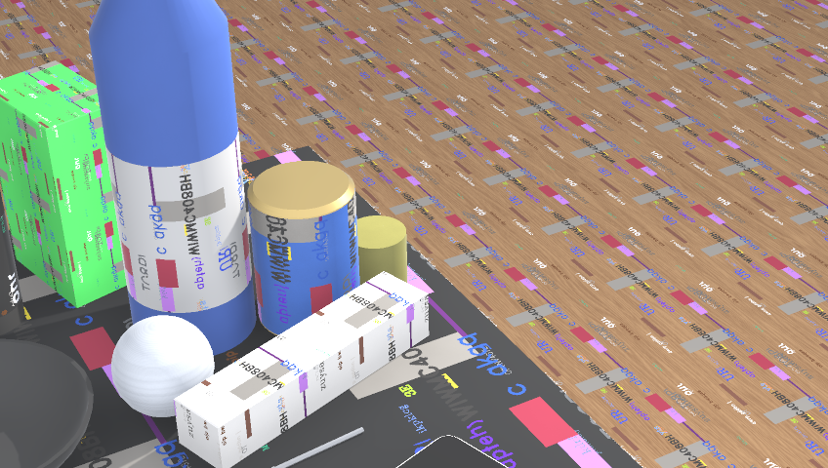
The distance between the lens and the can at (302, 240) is ninety-nine centimetres.
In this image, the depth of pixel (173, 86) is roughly ninety-two centimetres.
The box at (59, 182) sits one hundred three centimetres from the camera.
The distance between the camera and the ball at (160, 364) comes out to ninety-four centimetres.
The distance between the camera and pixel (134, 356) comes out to ninety-four centimetres.
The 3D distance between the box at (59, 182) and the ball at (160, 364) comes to seventeen centimetres.
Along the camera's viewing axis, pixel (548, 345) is two hundred three centimetres out.
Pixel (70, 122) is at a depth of one hundred one centimetres.
